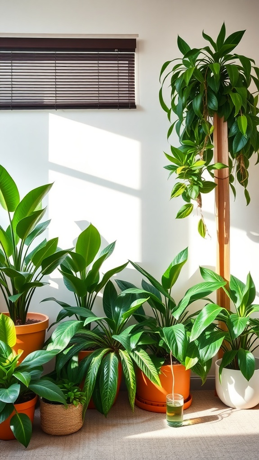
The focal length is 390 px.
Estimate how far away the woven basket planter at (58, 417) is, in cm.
193.5
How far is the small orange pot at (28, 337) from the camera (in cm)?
213.5
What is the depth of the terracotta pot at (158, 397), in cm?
221.7
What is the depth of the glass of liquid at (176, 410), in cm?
201.8
